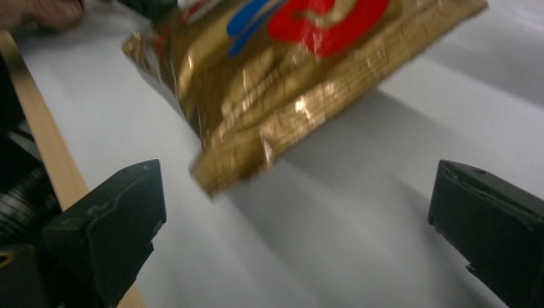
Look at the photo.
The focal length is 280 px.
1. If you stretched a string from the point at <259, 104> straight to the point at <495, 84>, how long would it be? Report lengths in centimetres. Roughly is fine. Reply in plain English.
approx 10 cm
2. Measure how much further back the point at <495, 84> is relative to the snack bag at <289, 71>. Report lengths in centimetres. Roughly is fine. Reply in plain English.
Looks like 3 cm.
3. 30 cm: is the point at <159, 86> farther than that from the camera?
nope
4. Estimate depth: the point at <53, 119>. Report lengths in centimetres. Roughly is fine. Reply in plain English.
Roughly 21 cm.
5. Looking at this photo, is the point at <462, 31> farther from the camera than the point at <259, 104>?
yep
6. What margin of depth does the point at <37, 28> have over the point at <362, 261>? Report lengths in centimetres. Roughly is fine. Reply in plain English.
Around 16 cm deeper.
